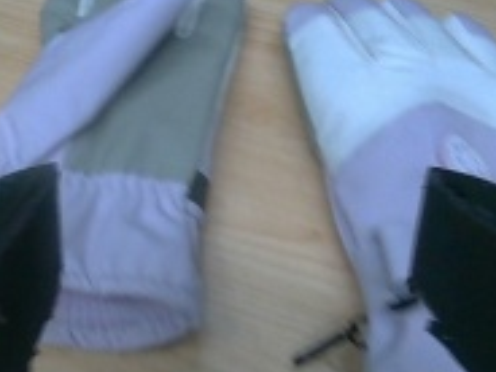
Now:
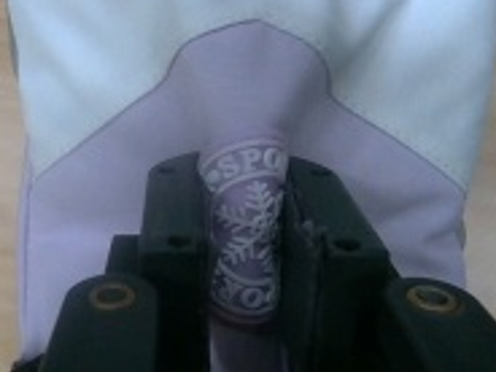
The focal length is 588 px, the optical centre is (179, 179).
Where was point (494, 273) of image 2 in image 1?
out of view
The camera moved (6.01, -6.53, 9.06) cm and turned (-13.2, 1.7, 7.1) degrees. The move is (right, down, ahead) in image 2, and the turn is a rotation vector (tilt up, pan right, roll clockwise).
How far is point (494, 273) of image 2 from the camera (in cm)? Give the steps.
Same point in image 1: out of view, so can't triangulate
Depth: about 16.5 cm
